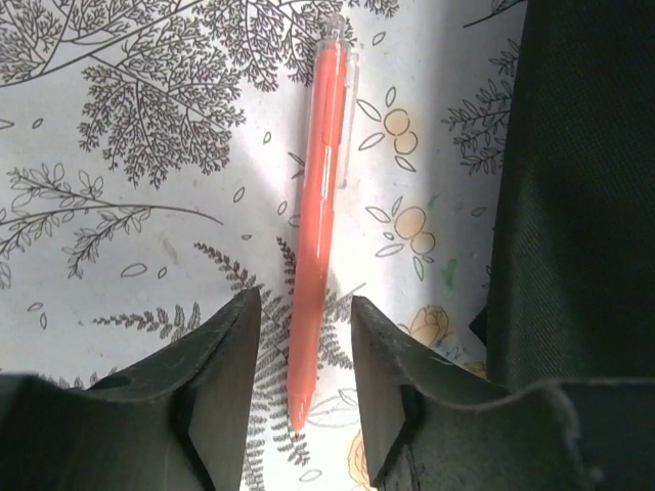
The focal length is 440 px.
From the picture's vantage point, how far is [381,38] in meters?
0.150

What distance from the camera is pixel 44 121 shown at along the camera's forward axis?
130 millimetres

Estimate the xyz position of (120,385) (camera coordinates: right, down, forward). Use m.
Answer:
(-0.035, 0.024, 0.072)

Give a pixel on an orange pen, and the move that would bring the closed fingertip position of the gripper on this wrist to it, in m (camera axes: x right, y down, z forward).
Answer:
[323, 205], offset (0.007, -0.034, 0.000)

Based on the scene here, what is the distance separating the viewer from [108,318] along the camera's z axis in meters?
0.146

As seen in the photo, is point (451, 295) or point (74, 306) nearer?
point (74, 306)

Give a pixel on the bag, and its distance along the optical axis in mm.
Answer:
(619, 184), 112 mm

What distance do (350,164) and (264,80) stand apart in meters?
0.040

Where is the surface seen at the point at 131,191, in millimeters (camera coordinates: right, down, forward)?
(-64, -17, 140)

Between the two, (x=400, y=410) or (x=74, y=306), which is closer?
(x=400, y=410)

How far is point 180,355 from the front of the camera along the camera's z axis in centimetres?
8.9

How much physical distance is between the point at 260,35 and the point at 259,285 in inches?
3.29

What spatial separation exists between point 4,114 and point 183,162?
5.4 centimetres

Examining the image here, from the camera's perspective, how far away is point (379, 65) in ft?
0.497

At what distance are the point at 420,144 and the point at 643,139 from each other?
0.227ft

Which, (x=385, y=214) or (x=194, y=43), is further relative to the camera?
(x=385, y=214)

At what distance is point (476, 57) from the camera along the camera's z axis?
0.523 ft

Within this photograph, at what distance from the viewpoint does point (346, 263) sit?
163 millimetres

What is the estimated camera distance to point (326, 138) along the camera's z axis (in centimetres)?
14.5
